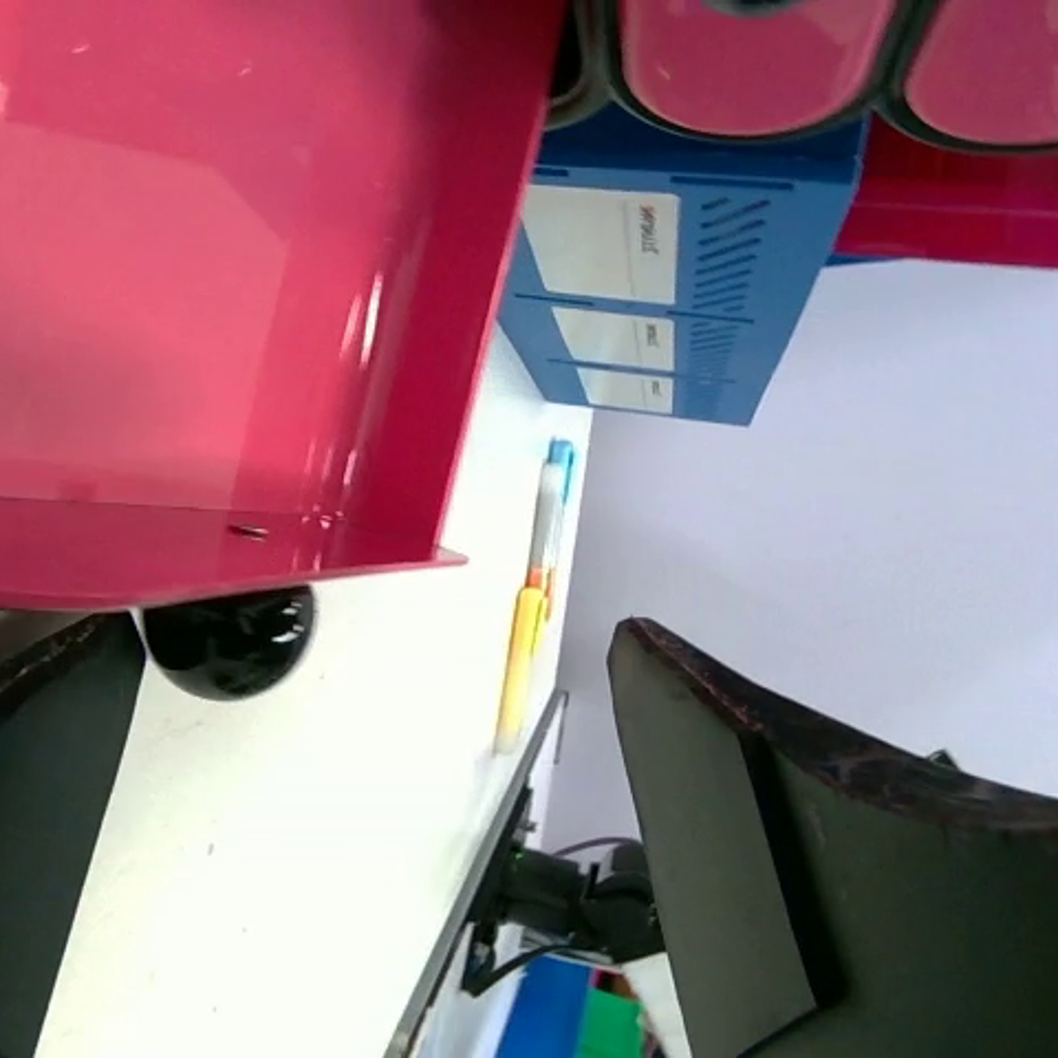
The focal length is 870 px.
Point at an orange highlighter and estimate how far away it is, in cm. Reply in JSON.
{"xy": [534, 600], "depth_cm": 59.1}
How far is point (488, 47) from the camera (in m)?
0.22
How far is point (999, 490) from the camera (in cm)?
78.7
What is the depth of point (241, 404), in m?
0.18
